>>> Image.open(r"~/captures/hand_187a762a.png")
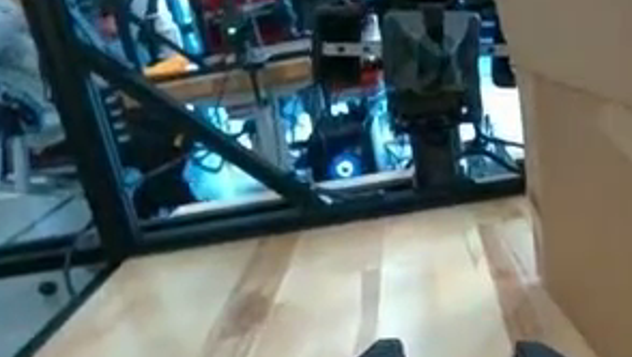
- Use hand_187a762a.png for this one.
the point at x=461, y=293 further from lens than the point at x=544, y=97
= Yep.
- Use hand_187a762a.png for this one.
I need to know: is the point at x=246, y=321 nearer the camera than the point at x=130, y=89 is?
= Yep.
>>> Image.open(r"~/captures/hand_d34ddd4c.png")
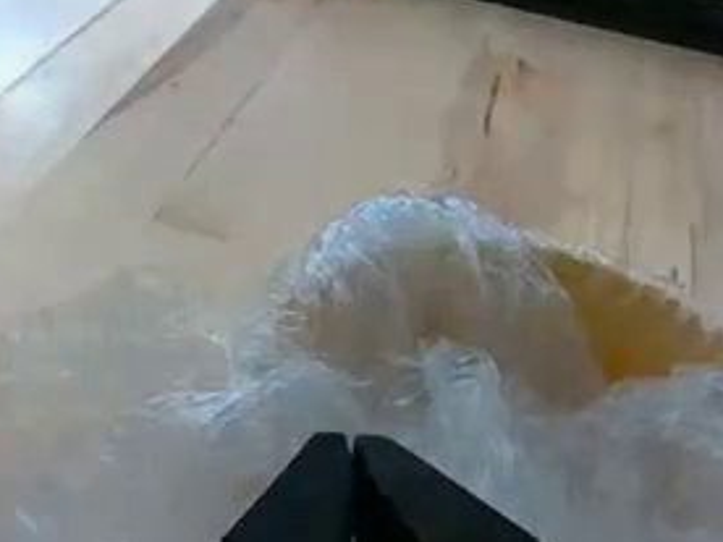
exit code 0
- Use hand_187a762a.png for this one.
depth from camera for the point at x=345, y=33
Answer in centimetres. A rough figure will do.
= 59
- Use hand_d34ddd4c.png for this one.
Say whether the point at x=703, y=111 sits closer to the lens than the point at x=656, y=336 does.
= Nope.
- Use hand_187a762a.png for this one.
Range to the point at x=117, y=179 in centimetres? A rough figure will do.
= 76
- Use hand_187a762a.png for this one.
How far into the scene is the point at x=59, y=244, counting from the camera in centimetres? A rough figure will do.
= 76
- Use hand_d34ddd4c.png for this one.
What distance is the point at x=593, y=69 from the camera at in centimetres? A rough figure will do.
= 44
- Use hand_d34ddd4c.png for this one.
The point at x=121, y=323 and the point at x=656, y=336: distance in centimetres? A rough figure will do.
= 16
